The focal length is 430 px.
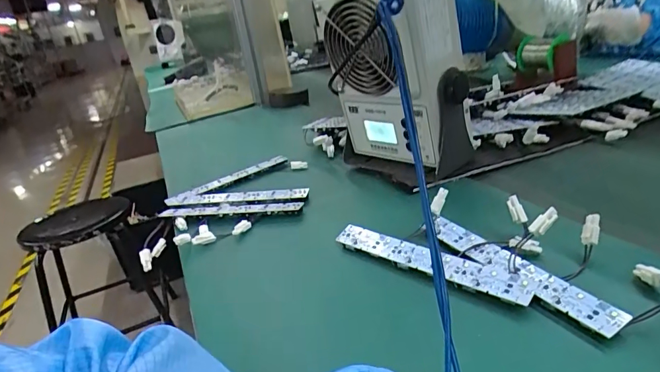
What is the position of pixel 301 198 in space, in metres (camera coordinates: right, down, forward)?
(-0.036, 0.016, 0.556)

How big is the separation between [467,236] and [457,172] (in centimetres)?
16.6

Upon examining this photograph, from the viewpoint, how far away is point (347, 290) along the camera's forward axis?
0.536m

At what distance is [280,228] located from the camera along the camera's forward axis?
0.521 metres

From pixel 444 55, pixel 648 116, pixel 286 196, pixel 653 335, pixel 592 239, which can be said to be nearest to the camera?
pixel 653 335

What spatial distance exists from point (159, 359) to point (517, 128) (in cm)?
60.3

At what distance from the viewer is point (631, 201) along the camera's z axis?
56.8 centimetres

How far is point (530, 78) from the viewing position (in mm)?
943

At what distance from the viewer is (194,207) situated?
1.908ft

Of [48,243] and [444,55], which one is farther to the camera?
[48,243]

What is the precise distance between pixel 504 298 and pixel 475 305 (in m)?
0.027

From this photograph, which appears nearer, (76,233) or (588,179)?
(588,179)

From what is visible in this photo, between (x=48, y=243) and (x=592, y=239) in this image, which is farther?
(x=48, y=243)

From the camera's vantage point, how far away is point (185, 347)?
0.868 ft

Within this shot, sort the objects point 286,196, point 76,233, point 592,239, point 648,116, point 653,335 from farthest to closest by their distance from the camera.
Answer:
1. point 76,233
2. point 648,116
3. point 286,196
4. point 592,239
5. point 653,335

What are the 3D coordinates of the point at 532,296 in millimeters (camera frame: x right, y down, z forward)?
(149, 82, 320)

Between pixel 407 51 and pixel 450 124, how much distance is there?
0.123 meters

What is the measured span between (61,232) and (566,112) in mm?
1396

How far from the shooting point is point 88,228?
132.1 centimetres

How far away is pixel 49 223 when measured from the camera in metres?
1.391

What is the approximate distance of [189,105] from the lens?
1539 mm

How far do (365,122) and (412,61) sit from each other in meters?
0.150

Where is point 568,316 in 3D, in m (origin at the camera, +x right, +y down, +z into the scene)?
(0.167, 0.091, 0.305)
